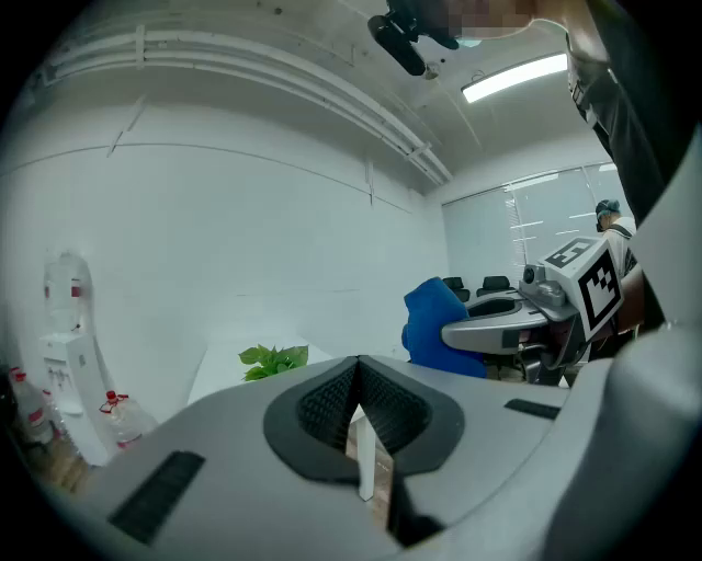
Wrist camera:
### For this image, determine the depth of the point at (482,158).
Estimated at 1.65 m.

### Can you tell how far the point at (342,227) is from the camera?
Approximately 1.45 m.

### Which lies at the greater depth: the point at (210,206) or the point at (347,340)?
The point at (347,340), it's more distant.

### What's nearer the camera in this picture, the point at (282,302) or the point at (344,298)?
The point at (282,302).

### Tell me the distance from the viewpoint to the point at (309,282).
I'd estimate 1.24 m.

